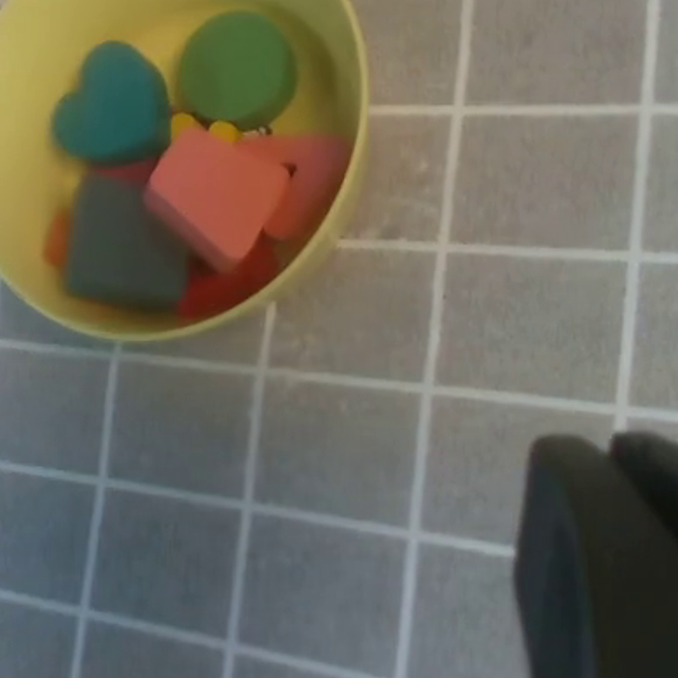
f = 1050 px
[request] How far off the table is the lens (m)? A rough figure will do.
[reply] 0.29
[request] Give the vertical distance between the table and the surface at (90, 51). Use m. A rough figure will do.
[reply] 0.03
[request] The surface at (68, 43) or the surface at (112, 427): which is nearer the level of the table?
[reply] surface at (112, 427)
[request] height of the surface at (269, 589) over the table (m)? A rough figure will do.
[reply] 0.00
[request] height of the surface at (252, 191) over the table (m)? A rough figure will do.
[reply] 0.03
